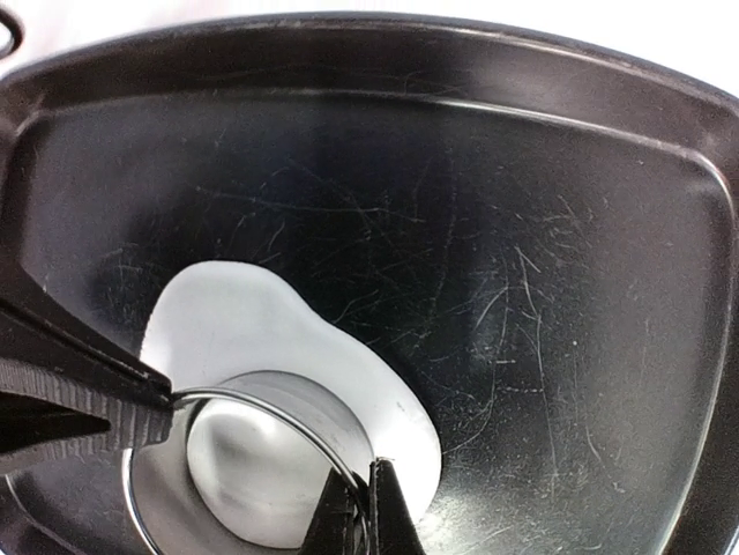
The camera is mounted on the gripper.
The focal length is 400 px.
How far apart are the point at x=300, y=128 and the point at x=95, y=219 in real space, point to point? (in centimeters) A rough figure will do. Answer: Roughly 9 centimeters.
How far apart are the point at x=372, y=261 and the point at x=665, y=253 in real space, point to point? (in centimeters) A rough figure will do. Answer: Roughly 10 centimeters.
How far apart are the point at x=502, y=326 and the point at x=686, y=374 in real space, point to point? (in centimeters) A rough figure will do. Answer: Roughly 7 centimeters.
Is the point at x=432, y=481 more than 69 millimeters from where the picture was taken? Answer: yes
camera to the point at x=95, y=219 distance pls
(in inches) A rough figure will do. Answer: 5 inches.
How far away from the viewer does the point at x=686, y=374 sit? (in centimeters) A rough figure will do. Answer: Its depth is about 10 centimeters.
